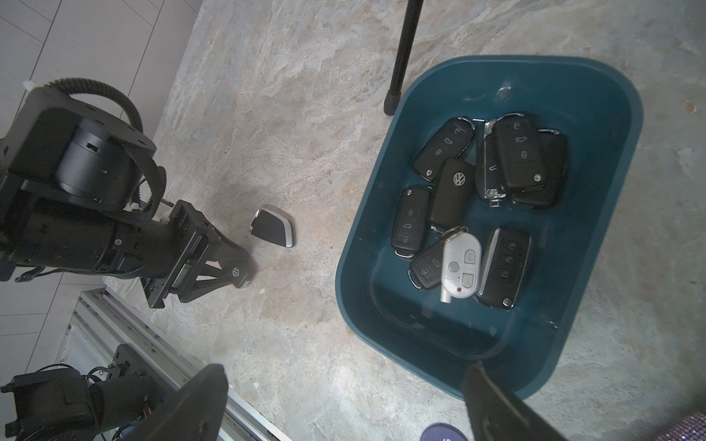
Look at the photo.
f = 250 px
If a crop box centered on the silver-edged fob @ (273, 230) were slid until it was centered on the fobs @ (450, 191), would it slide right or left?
right
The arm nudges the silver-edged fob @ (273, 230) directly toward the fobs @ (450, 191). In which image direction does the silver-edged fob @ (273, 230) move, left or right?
right
